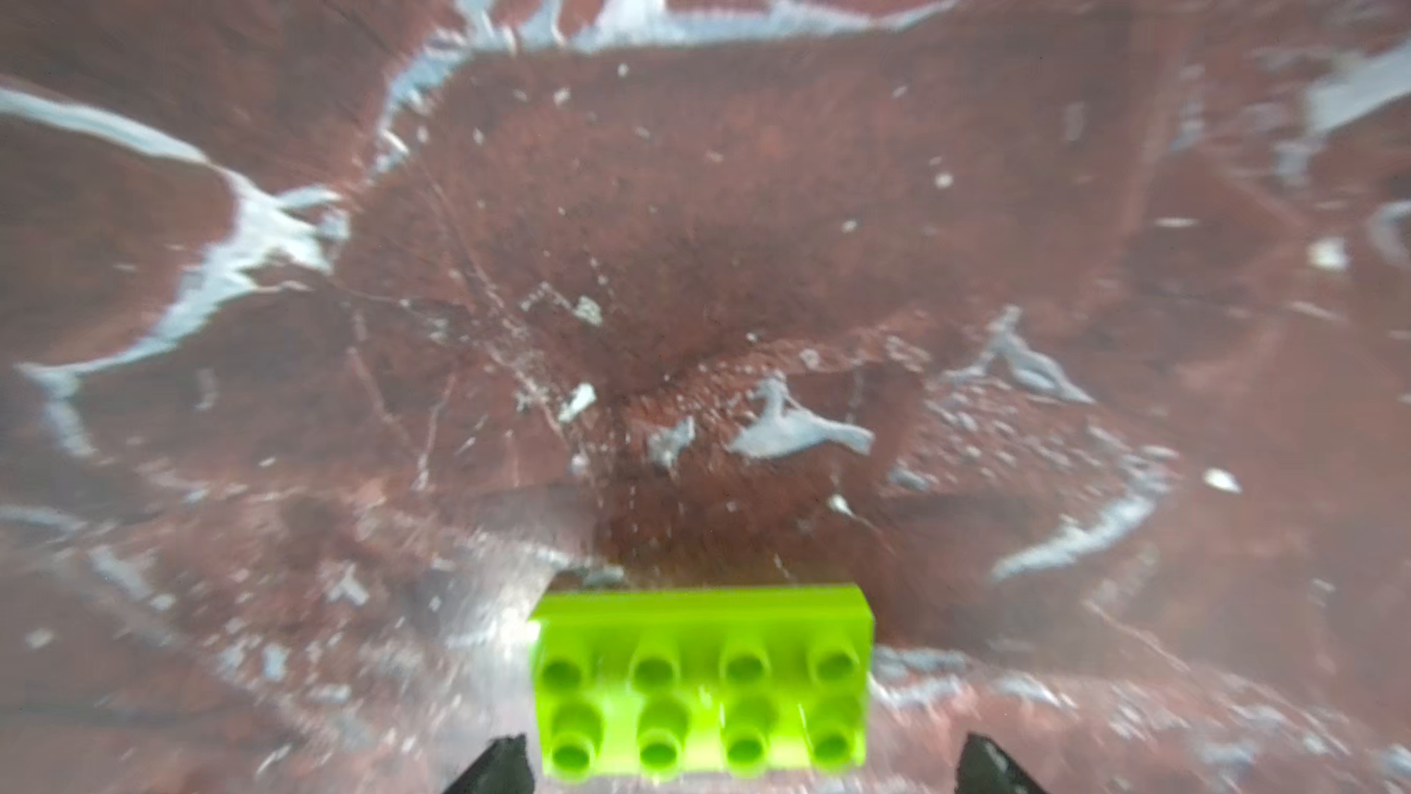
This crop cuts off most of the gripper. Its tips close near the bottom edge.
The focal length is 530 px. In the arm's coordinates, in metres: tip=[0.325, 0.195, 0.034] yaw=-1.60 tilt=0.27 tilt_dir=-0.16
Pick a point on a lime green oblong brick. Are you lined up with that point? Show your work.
Lime green oblong brick: at (701, 680)
Where the gripper would land: (743, 758)
Error right in the picture: about -0.008 m
Error up in the picture: about 0.013 m
Picture right, in the arm's axes = (cos(yaw), sin(yaw)) = (cos(-1.60), sin(-1.60)) = (-0.029, -1.000)
Picture up, in the arm's axes = (-sin(yaw), cos(yaw)) = (1.000, -0.029)
Move = error right * picture right + error up * picture up = -0.008 * (-0.029, -1.000) + 0.013 * (1.000, -0.029) = (0.013, 0.008) m
New position = tip + move = (0.325, 0.195) + (0.013, 0.008) = (0.338, 0.203) m
Distance to move = sqrt(0.013^2 + 0.008^2) = 0.015 m
Lined up (within 0.02 m)? 0.015 < 0.02, so yes
